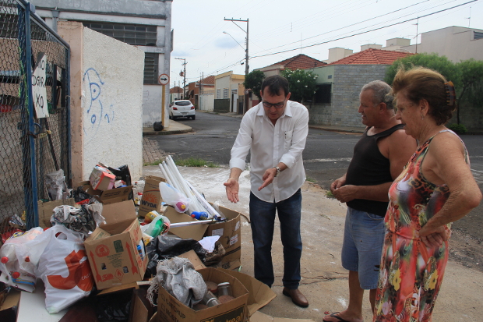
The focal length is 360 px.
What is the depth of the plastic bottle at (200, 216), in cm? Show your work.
Endpoints: (190, 215), (208, 216)
True span ≈ 19.1 cm
Span in the image = sqrt((208 - 190)^2 + (216 - 215)^2) = 18 px
Distance = focal length * true span / span in the image = 360 * 19.1 / 18 = 382.0 cm
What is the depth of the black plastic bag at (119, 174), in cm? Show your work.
Endpoints: (107, 168), (128, 168)
True span ≈ 28.2 cm
Span in the image = 128 - 107 = 21 px
Distance = focal length * true span / span in the image = 360 * 28.2 / 21 = 483.4 cm
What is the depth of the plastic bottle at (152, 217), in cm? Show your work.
Endpoints: (144, 222), (156, 211)
True span ≈ 17.3 cm
Span in the image = sqrt((156 - 144)^2 + (222 - 211)^2) = 16 px
Distance = focal length * true span / span in the image = 360 * 17.3 / 16 = 389.2 cm
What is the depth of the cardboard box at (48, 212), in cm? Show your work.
Endpoints: (37, 205), (74, 205)
True span ≈ 33.9 cm
Span in the image = 74 - 37 = 37 px
Distance = focal length * true span / span in the image = 360 * 33.9 / 37 = 329.8 cm
